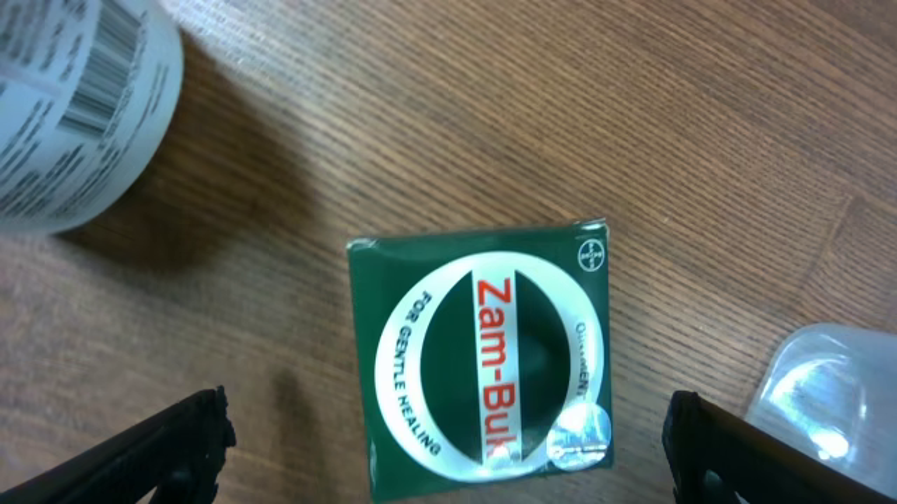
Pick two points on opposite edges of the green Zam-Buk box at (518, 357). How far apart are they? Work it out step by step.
True size ≈ 6.0 cm
Opposite edges: (360, 370), (609, 351)
Size in the image = sqrt((609 - 360)^2 + (370 - 351)^2) = 250 px
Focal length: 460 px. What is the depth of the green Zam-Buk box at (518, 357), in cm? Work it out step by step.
Depth = focal length * true size / size in the image = 460 * 6.0 / 250 = 11.0 cm
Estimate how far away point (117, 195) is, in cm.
10.8
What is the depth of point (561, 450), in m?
0.11
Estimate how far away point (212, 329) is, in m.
0.12
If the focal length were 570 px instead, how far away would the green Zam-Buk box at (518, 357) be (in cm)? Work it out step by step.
Depth = focal length * true size / size in the image = 570 * 6.0 / 250 = 13.7 cm
